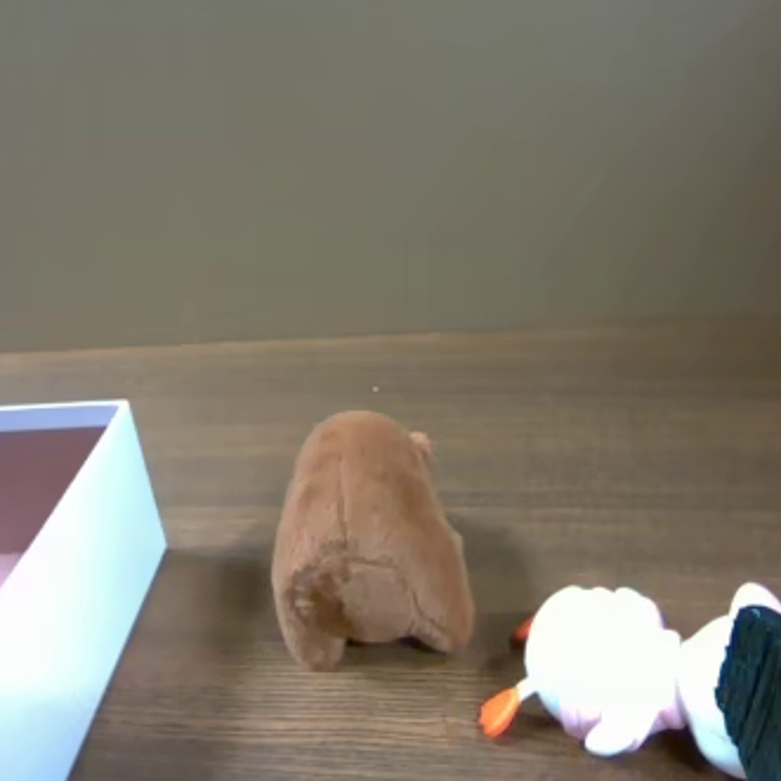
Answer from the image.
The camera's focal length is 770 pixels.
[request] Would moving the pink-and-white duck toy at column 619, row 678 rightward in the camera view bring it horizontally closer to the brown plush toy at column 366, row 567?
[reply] No.
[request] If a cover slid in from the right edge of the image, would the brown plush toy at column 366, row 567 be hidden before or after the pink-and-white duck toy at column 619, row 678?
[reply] After.
